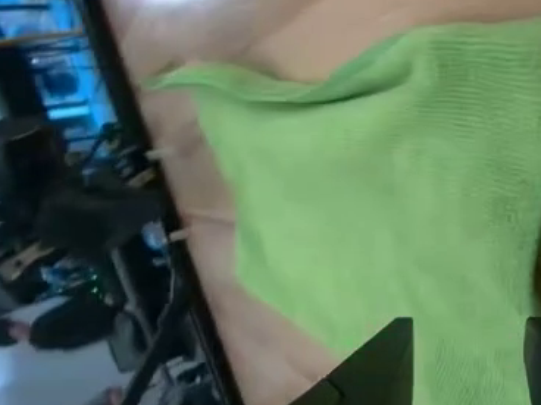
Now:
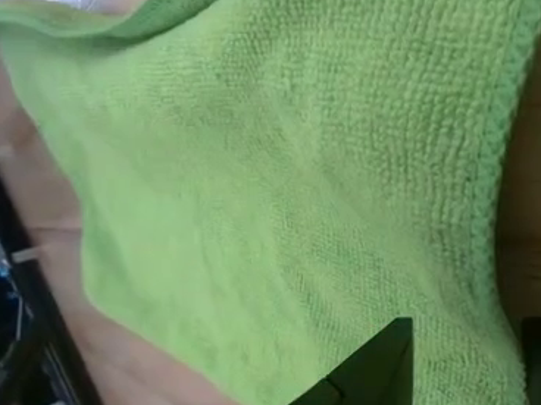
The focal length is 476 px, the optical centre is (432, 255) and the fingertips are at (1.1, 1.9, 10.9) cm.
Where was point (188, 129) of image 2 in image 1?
[334, 176]
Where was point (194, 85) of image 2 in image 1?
[343, 151]
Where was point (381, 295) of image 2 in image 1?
[464, 301]
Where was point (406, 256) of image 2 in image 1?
[484, 277]
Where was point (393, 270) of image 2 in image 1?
[473, 285]
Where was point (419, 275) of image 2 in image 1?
[491, 291]
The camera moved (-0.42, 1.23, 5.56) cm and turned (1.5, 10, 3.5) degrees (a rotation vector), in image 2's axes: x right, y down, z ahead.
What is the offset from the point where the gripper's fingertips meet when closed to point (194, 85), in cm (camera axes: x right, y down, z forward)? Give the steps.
Same point in image 1: (343, 151)
Lens distortion: small
Without the rotation = (343, 151) rotated by (-1.5, -10, -3.5) degrees = (248, 168)
Parallax in y = 168 - 85 = 83 px
Pixels from centre = 168 - 255 = -87 px
Depth = (focal length * move down - pixels from centre * move ahead) / parallax = (476 * 1.23 - (-87) * 5.56) / 83 = (585.48 - (-483.72)) / 83 = 1069.2 / 83 = 12.9 cm
Right of the camera = (x - centre x) * depth / focal length = (194 - 432) * 12.9 / 476 = -6.5 cm
Down from the camera = (y - centre y) * depth / focal length = (85 - 255) * 12.9 / 476 = -4.6 cm
Offset = (right, down, depth) - fingertips = (-6.5, -4.6, 12.9) - (1.1, 1.9, 10.9) = (-7.6, -6.5, 2.0) cm
Is that point where the fingertips would close? no
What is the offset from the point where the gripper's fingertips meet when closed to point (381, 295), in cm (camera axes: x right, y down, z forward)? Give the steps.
Same point in image 1: (464, 301)
Lens distortion: small
Without the rotation = (464, 301) rotated by (-1.5, -10, -3.5) degrees = (384, 314)
Parallax in y = 314 - 295 = 19 px
Pixels from centre = 314 - 255 = 59 px
Depth = (focal length * move down - pixels from centre * move ahead) / parallax = (476 * 1.23 - 59 * 5.56) / 19 = (585.48 - 328.04) / 19 = 257.44 / 19 = 13.5 cm
Right of the camera = (x - centre x) * depth / focal length = (381 - 432) * 13.5 / 476 = -1.4 cm
Down from the camera = (y - centre y) * depth / focal length = (295 - 255) * 13.5 / 476 = 1.1 cm
Offset = (right, down, depth) - fingertips = (-1.4, 1.1, 13.5) - (1.1, 1.9, 10.9) = (-2.5, -0.8, 2.6) cm
Is that point where the fingertips would close? no
